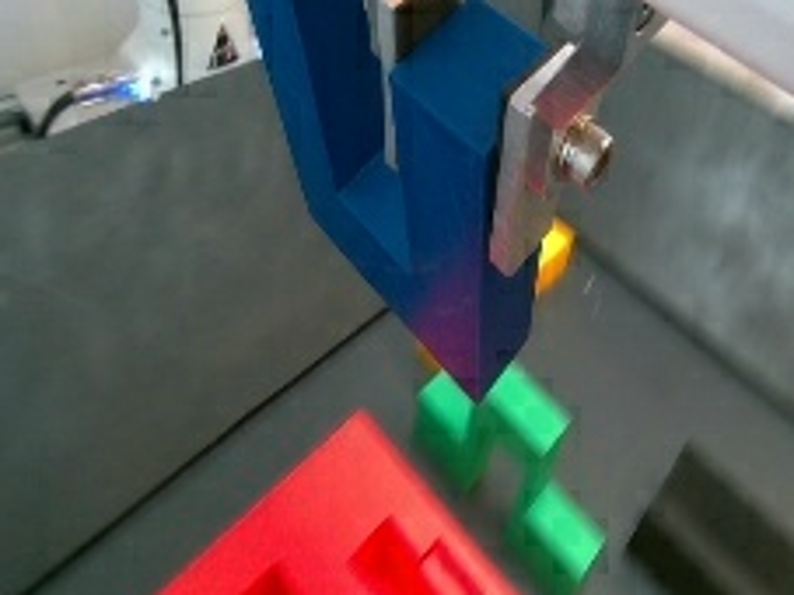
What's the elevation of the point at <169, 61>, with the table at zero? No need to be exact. approx. 11 centimeters
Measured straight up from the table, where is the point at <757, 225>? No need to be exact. approx. 8 centimeters
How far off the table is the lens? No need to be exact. approx. 39 centimeters
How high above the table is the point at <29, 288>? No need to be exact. approx. 11 centimeters
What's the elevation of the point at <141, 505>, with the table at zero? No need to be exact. approx. 0 centimeters
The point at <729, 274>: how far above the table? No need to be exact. approx. 5 centimeters
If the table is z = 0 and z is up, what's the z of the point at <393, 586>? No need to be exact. approx. 2 centimeters
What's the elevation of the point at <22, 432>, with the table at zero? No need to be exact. approx. 6 centimeters
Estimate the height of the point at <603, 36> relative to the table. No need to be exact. approx. 35 centimeters
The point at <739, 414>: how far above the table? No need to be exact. approx. 0 centimeters
